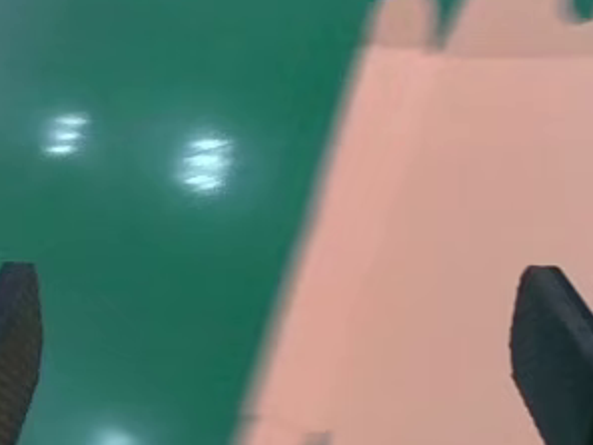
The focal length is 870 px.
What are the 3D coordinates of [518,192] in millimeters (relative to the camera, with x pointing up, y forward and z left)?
(15, 457, -113)

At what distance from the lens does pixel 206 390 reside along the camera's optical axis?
1.991 feet

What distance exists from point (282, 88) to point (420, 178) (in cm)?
17.4

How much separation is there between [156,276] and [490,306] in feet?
1.013

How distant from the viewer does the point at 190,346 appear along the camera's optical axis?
630 millimetres

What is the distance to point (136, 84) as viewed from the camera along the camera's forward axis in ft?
2.521

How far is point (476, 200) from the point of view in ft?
1.544

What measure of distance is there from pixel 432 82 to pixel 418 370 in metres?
0.167

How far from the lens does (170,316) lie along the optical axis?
65.2cm

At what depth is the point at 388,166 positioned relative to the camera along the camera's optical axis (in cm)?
51.5

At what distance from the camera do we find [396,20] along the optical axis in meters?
0.575

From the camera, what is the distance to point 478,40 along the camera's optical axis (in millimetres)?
519

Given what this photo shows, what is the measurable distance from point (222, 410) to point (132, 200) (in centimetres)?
21.8

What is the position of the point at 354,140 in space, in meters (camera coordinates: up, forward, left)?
(0.050, 0.542, -0.034)

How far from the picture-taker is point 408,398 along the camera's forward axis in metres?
0.472

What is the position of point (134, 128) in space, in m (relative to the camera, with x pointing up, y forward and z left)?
(0.081, 0.751, 0.142)

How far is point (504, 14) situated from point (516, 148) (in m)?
0.093

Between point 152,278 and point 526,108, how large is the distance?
0.331m
